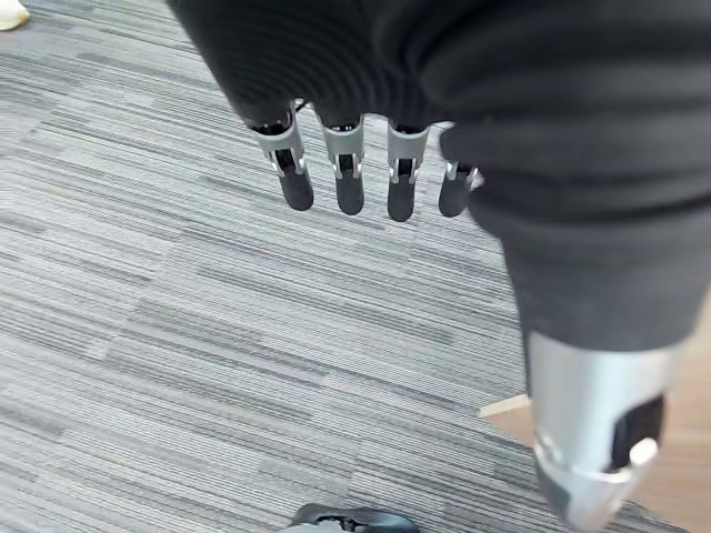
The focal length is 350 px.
> what depth is point (x=339, y=443) at
In millimetres, please.
470
> What is the distance between the camera and point (x=452, y=508)? In millimetres, please.
450
> camera to point (x=659, y=413) distance pls
In millimetres, please.
73
> Can you see whether point (x=4, y=318) or point (x=358, y=94) is farther from the camera?
point (x=4, y=318)
> In this photo, does point (x=171, y=210) lie less than 900 mm from the point the shot was taken from? Write 1 for yes and 0 for no.
1
> Tell me the distance between the camera and point (x=647, y=439). In millimetres, please.
74
